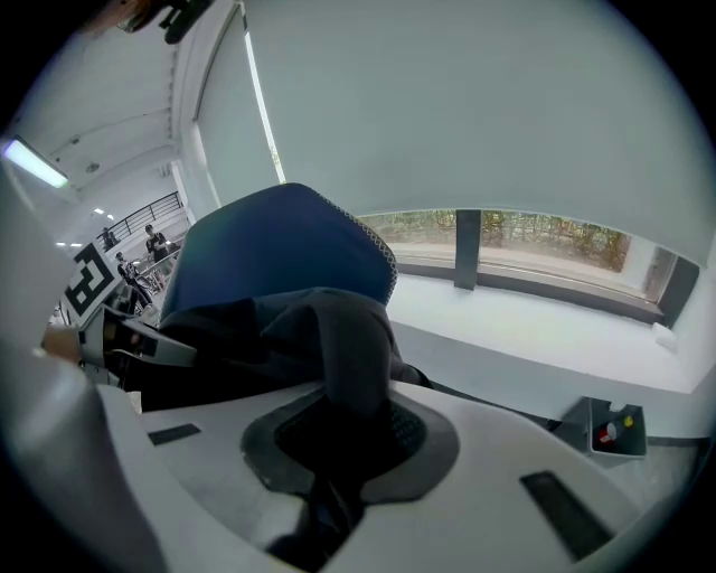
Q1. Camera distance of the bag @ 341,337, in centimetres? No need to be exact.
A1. 9 cm.

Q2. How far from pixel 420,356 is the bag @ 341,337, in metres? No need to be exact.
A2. 0.48 m.

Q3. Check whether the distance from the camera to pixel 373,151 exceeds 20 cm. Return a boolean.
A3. True

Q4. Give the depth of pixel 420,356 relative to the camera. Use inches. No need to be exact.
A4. 19 in.

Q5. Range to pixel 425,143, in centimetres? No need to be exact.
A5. 35 cm.

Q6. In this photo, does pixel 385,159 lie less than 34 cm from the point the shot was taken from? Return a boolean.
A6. False

